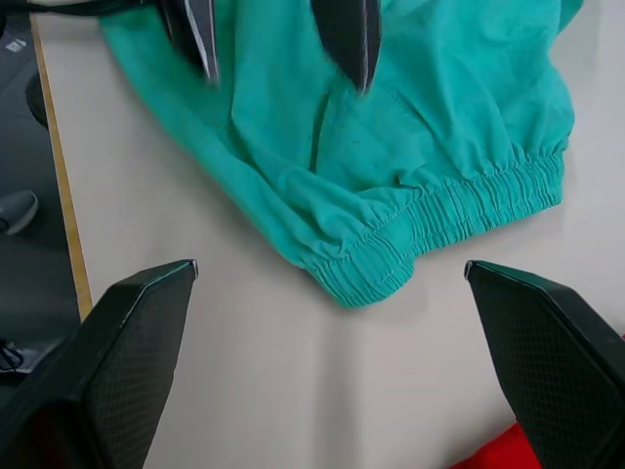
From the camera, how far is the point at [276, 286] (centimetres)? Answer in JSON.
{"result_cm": 18.2}

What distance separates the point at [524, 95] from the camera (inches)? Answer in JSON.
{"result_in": 8.0}

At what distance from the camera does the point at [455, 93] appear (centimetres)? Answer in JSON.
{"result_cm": 19.6}

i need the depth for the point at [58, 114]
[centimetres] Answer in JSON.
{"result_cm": 22.3}

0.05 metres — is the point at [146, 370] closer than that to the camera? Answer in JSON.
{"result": false}

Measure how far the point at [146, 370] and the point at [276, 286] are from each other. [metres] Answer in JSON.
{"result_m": 0.112}

